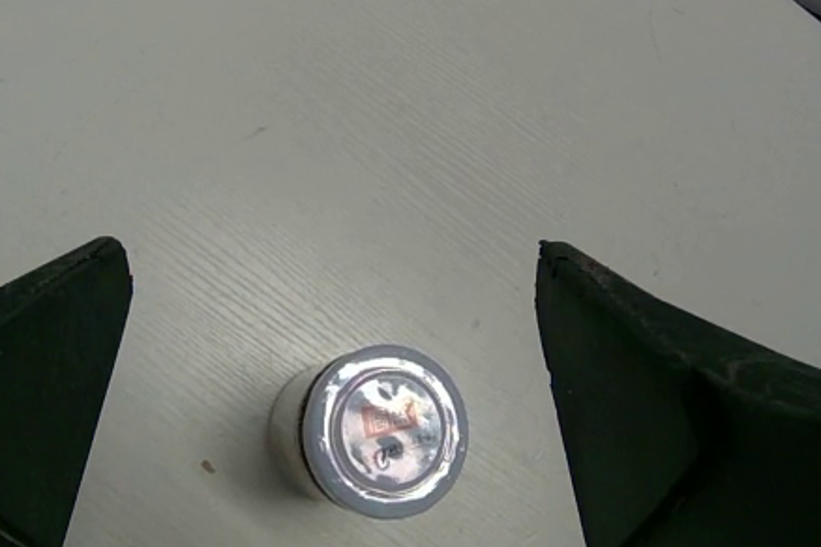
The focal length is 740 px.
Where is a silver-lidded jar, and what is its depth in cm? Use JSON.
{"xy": [366, 428], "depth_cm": 26.4}
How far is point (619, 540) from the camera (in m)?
0.101
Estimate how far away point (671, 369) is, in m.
0.084
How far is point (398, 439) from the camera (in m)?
0.266
